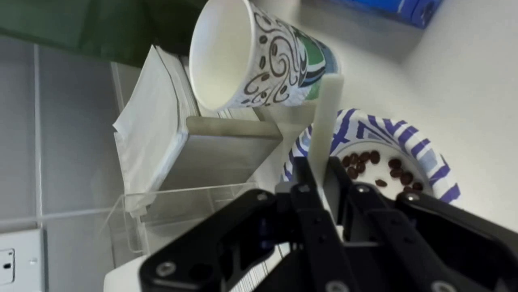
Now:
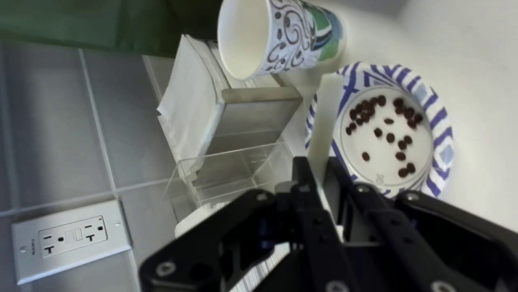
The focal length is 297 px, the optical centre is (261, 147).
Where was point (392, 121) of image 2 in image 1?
[385, 184]
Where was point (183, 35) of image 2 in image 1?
[152, 46]
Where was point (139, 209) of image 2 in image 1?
[68, 244]
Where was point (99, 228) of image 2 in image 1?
[6, 265]
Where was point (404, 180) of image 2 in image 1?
hidden
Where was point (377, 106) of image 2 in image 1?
[368, 163]
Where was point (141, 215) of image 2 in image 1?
[68, 253]
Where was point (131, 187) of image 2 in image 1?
[63, 215]
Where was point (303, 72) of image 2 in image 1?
[286, 110]
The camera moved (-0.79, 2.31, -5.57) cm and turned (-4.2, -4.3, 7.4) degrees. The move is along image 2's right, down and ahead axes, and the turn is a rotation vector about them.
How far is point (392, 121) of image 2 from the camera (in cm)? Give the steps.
Same point in image 1: (385, 184)
Lens distortion: small
With the camera's turn undone = (385, 184) rotated by (4.2, 4.3, -7.4) degrees = (414, 145)
Disparity in y = 145 - 121 = 24 px
Pixels from centre = 145 - 147 = -2 px
Depth = (focal length * move down - pixels from centre * move ahead) / disparity = (297 * 2.31 - (-2) * (-5.57)) / 24 = (686.07 - 11.14) / 24 = 674.93 / 24 = 28.1 cm
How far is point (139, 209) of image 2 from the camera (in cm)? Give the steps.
Same point in image 1: (68, 244)
Lens distortion: small
With the camera's turn undone = (68, 244) rotated by (4.2, 4.3, -7.4) degrees = (114, 238)
Disparity in y = 238 - 209 = 29 px
Pixels from centre = 238 - 147 = 91 px
Depth = (focal length * move down - pixels from centre * move ahead) / disparity = (297 * 2.31 - 91 * (-5.57)) / 29 = (686.07 - (-506.87)) / 29 = 1192.94 / 29 = 41.1 cm
